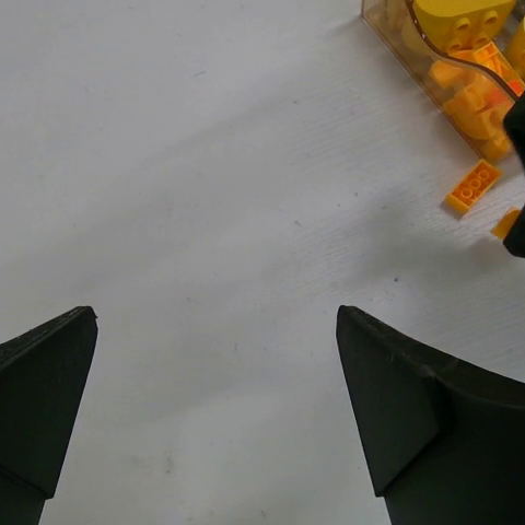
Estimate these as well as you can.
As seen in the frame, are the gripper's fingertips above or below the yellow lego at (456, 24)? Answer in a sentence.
The gripper's fingertips appear below the yellow lego at (456, 24) in the frame.
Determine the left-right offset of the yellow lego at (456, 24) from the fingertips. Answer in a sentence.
I need to move sideways to line up with the yellow lego at (456, 24), and the move is 14.3 centimeters right.
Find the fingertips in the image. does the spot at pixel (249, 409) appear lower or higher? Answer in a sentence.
The spot at pixel (249, 409) is lower in the image.
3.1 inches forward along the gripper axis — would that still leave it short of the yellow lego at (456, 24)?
Yes.
